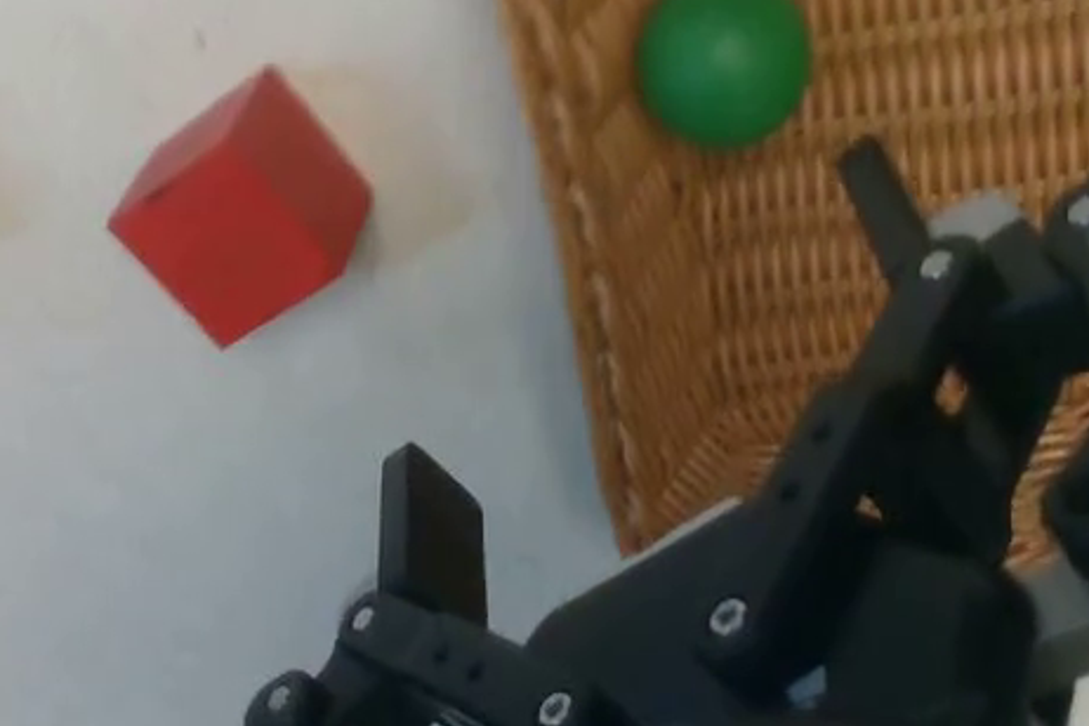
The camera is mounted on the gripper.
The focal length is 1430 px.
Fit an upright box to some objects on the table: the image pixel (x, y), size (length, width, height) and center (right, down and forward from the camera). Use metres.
- red cube: [251, 208], [0.052, 0.049, 0.051], [-0.086, -0.048, 0.423] m

